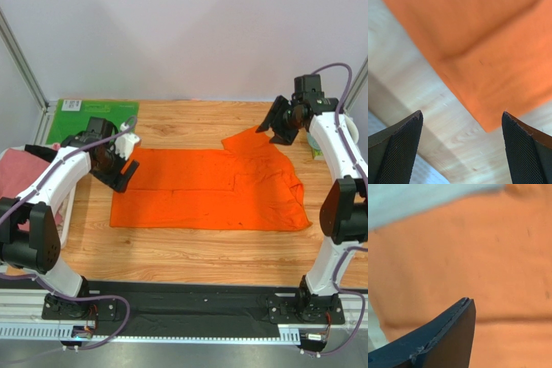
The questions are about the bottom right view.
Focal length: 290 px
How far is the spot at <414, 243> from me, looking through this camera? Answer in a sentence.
The spot at <414, 243> is at a depth of 17.9 inches.
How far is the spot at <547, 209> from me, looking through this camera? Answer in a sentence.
The spot at <547, 209> is at a depth of 11.6 inches.
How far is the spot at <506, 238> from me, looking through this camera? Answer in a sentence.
The spot at <506, 238> is at a depth of 13.5 inches.
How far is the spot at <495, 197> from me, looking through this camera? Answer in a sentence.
The spot at <495, 197> is at a depth of 13.0 inches.
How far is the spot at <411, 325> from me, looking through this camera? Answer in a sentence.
The spot at <411, 325> is at a depth of 21.7 inches.
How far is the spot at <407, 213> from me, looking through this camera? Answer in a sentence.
The spot at <407, 213> is at a depth of 17.3 inches.
